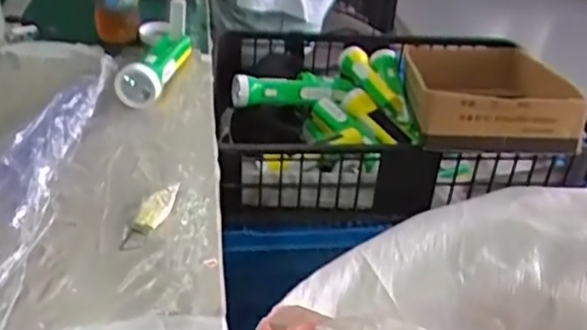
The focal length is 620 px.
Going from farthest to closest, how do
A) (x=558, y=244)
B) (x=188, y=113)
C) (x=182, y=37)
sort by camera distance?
(x=182, y=37) → (x=188, y=113) → (x=558, y=244)

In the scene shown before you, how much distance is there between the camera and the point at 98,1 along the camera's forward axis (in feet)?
2.881

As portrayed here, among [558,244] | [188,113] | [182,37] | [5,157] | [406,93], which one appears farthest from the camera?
[406,93]

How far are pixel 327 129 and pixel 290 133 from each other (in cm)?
6.3

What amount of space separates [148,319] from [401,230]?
0.324m

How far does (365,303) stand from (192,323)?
0.222m

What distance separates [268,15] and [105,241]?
824 mm

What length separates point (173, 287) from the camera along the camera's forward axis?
0.530 m

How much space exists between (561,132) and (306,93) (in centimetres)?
40.3

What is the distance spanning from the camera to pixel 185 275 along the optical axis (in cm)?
53.5

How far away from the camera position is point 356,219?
0.922 m

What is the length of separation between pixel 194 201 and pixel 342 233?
1.138 feet

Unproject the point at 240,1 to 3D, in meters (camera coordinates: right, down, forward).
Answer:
(-0.109, -0.337, 1.278)

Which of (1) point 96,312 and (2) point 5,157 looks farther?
(2) point 5,157

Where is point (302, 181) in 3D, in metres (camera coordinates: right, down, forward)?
(0.013, 0.024, 0.883)

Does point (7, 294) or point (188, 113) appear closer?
point (7, 294)

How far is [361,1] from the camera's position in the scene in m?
1.657

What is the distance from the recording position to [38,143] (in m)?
0.621

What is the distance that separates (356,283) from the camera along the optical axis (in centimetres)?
66.2

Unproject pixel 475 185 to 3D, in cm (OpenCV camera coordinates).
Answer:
(27.4, 3.1, 93.8)

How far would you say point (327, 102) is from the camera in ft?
3.405

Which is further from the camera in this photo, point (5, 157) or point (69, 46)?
point (69, 46)

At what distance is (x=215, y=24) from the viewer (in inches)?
55.16
